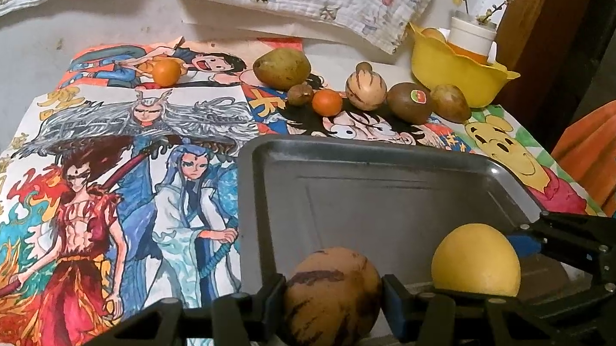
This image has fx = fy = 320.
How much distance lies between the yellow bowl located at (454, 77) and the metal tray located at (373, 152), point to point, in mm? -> Approximately 284 millimetres.
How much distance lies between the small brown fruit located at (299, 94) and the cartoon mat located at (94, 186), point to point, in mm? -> Approximately 238 millimetres.
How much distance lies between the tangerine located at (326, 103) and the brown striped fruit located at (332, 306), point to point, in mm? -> Approximately 265 millimetres.
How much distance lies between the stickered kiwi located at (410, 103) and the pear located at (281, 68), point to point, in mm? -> Approximately 164 millimetres.
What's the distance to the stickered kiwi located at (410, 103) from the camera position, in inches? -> That's 14.9 inches.
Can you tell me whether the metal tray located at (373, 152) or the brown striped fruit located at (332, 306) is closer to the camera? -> That would be the brown striped fruit.
